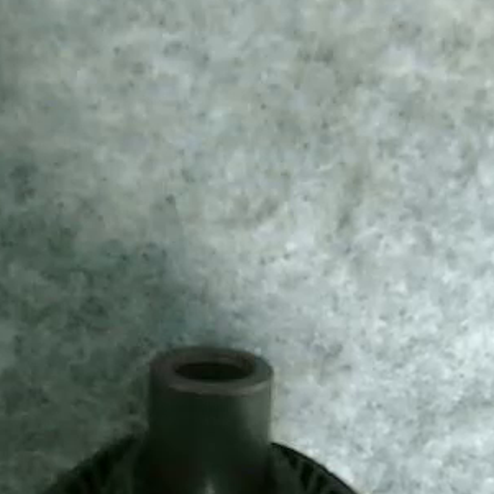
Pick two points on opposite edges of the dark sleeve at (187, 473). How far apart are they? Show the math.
True size ≈ 2.2 cm
Edges: (130, 473), (278, 473)
Apparent size = 278 − 130 = 148 px
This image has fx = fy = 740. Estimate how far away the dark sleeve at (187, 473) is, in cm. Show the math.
Depth = focal length × true size / apparent size = 740 × 2.2 / 148 = 11.0 cm
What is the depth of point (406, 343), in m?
0.138
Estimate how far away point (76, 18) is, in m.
0.131
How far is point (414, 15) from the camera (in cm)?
14.7
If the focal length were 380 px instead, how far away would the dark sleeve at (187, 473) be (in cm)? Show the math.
Depth = focal length × true size / apparent size = 380 × 2.2 / 148 = 5.6 cm
